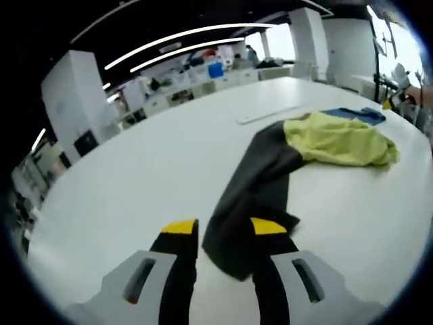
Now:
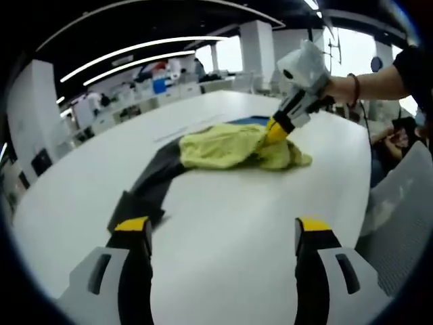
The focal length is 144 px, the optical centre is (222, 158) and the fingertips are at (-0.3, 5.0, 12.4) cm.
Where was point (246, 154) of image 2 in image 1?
[371, 153]
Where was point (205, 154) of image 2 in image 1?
[320, 146]
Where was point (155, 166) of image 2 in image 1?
[262, 157]
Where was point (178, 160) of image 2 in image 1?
[294, 150]
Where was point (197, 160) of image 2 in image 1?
[316, 152]
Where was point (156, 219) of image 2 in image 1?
[290, 228]
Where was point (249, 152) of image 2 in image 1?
[373, 150]
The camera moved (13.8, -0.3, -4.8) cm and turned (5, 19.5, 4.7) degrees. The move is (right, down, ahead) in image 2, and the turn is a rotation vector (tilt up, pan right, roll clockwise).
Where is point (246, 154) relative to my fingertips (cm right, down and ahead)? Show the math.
In image 1: (371, 153)
Lens distortion: too large to triangulate
Depth ≈ 29.2 cm
Right of the camera ≈ 5.0 cm
Down from the camera ≈ -0.9 cm
Offset = (right, down, depth) - fingertips = (5.0, -0.9, 29.2) - (-0.3, 5.0, 12.4) = (5.3, -5.9, 16.8) cm
Would the fingertips close on that exact spot? no
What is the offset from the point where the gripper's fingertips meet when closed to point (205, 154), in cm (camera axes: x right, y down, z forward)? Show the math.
In image 1: (320, 146)
Lens distortion: too large to triangulate
Depth ≈ 32.6 cm
Right of the camera = (x - centre x) × depth / focal length = (205 - 222) × 32.6 / 144 = -3.8 cm
Down from the camera = (y - centre y) × depth / focal length = (154 - 158) × 32.6 / 144 = -0.9 cm
Offset = (right, down, depth) - fingertips = (-3.8, -0.9, 32.6) - (-0.3, 5.0, 12.4) = (-3.5, -5.9, 20.2) cm
Would the fingertips close on that exact spot? no
